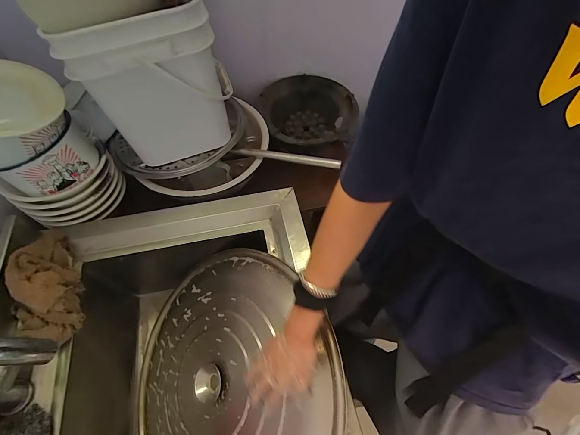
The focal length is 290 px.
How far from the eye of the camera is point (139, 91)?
19.89 inches

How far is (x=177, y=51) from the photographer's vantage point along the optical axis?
18.64 inches

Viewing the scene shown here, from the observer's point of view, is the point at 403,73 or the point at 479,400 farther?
the point at 479,400

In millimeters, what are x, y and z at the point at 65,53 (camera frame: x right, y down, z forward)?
(-329, -241, 430)

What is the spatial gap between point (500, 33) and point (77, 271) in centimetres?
70.6

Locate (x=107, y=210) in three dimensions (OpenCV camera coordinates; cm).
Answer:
(-40.5, -1.5, 65.0)

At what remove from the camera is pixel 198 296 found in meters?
0.65

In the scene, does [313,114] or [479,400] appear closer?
[479,400]

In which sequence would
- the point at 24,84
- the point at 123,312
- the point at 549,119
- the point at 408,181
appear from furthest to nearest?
1. the point at 123,312
2. the point at 24,84
3. the point at 408,181
4. the point at 549,119

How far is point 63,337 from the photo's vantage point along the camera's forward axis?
1.635 ft

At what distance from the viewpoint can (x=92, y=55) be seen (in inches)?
17.26

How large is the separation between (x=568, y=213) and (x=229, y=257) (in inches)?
22.63

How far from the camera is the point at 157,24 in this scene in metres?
0.43

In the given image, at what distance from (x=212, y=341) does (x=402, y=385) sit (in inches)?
14.56

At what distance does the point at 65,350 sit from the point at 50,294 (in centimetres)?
10.9

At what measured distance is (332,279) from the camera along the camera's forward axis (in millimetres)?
383

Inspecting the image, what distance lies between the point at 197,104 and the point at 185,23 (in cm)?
15.1

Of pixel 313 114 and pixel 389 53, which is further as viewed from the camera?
pixel 313 114

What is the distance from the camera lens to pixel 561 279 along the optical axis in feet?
0.66

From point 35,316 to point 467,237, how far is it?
648 millimetres

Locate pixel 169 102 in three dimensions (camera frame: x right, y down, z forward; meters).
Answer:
(-0.225, -0.216, 0.549)

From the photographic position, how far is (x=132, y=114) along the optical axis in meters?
0.54

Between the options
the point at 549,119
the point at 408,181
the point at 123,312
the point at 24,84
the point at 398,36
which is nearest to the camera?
the point at 549,119
